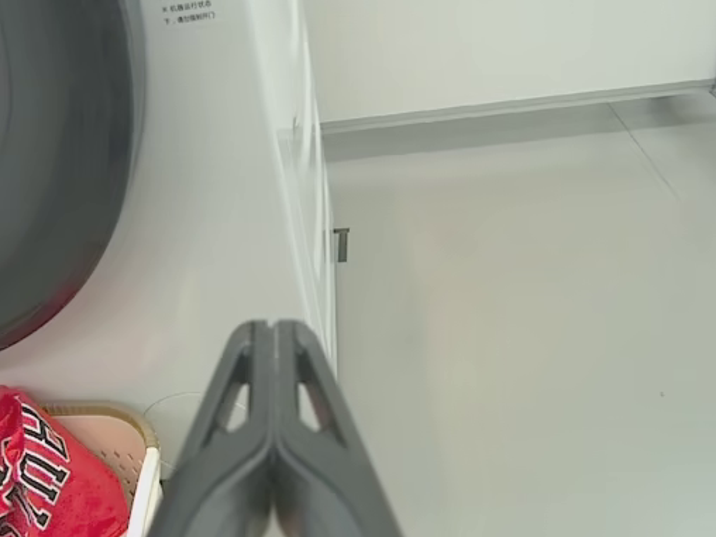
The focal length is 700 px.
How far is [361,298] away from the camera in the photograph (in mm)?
833

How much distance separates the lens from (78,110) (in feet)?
1.120

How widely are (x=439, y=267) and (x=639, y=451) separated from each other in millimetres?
320

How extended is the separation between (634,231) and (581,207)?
0.253 feet

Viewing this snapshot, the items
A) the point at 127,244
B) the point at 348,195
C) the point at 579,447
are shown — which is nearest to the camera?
the point at 127,244

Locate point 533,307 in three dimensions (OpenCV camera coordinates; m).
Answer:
(0.187, 0.044, 0.800)

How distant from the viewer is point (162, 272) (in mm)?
455

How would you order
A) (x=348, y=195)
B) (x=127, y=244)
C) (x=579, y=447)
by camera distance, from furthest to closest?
(x=348, y=195), (x=579, y=447), (x=127, y=244)

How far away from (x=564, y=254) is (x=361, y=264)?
0.239 meters

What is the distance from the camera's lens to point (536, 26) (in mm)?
987

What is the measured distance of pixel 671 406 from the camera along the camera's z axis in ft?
2.211

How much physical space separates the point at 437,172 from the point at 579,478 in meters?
0.554

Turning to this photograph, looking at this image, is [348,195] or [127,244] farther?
[348,195]

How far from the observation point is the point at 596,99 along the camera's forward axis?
1067 millimetres

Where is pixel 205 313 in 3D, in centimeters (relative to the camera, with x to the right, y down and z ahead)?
(-10.8, 3.2, 47.8)

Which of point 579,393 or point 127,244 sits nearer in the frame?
point 127,244

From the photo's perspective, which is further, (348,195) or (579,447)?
(348,195)

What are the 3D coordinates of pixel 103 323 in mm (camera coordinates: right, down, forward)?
(-182, 40, 477)

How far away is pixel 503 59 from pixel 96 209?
773 mm

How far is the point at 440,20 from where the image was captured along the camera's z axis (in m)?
0.973

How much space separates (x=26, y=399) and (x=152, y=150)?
0.752 ft

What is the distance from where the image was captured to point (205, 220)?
43.4 centimetres

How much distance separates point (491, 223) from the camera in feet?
3.095
